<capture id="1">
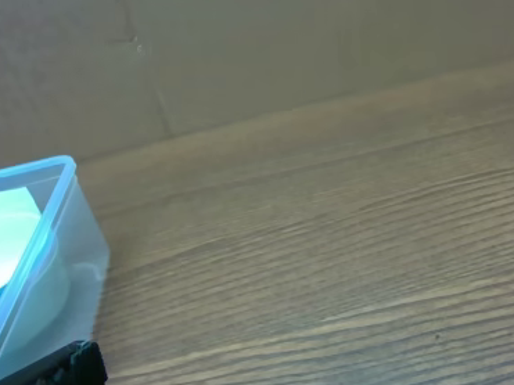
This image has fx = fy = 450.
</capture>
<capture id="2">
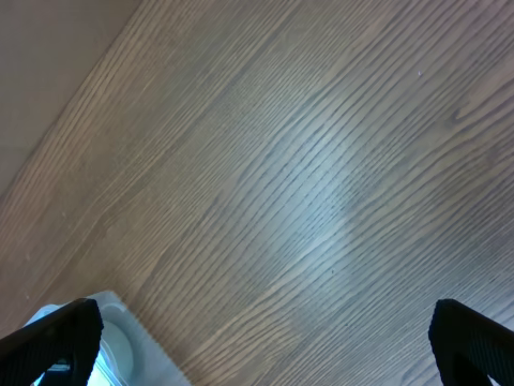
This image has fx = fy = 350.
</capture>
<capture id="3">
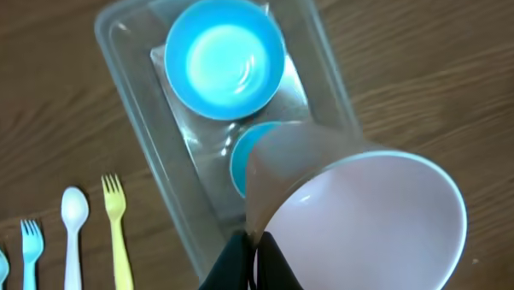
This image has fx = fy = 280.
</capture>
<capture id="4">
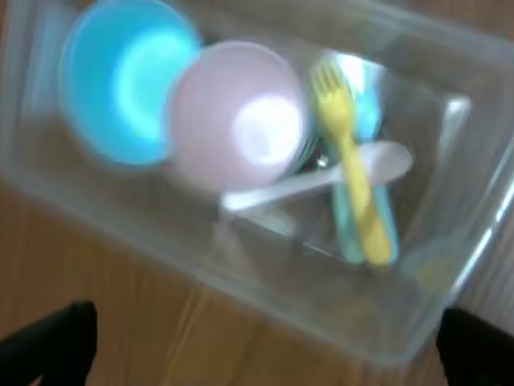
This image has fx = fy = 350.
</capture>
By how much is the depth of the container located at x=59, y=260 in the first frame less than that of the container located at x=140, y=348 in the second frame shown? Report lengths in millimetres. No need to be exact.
141
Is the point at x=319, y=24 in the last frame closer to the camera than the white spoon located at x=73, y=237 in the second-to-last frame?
Yes.
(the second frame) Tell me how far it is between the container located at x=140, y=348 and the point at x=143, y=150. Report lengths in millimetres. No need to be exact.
268
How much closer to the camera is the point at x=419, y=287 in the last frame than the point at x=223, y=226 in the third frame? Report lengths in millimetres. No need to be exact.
74
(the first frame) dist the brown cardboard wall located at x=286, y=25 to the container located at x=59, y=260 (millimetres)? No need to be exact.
388
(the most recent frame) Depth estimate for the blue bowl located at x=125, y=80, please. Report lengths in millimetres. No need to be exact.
307
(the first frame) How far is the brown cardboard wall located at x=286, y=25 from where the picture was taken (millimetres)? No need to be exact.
563
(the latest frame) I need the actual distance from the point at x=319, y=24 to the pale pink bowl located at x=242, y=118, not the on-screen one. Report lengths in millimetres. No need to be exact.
147
